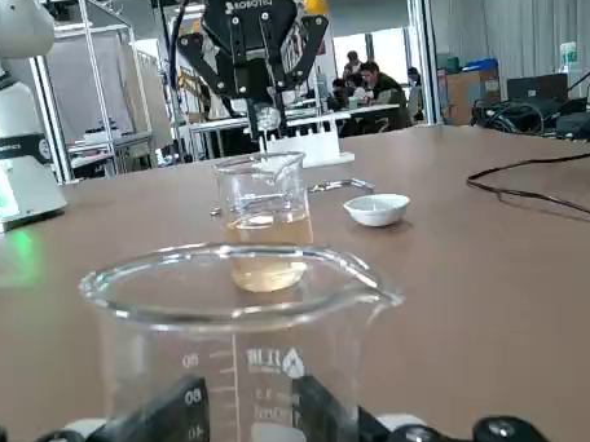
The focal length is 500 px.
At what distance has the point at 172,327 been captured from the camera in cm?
11.8

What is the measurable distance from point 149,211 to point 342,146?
0.638m

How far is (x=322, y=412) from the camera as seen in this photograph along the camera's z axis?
0.372ft

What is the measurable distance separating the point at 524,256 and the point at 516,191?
0.211 metres

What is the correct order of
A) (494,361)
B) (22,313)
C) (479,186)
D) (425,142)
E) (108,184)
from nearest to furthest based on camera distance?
1. (494,361)
2. (22,313)
3. (479,186)
4. (425,142)
5. (108,184)

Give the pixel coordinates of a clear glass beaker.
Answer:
(242,328)

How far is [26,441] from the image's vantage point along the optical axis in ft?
0.801

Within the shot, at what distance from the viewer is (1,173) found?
2.716 feet

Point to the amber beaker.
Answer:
[264,212]

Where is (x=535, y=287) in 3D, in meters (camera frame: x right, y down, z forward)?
(0.159, 0.044, 0.336)

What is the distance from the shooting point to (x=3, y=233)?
819 millimetres

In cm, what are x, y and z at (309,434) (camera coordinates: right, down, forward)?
(0.4, 5.3, 12.6)

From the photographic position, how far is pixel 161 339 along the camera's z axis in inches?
4.65

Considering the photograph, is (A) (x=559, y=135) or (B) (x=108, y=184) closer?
(A) (x=559, y=135)

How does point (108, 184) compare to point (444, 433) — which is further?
point (108, 184)

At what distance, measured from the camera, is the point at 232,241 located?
395 mm

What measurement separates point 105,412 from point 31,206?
0.709 metres

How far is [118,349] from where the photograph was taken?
0.125 metres

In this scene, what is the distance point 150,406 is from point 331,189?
2.165ft
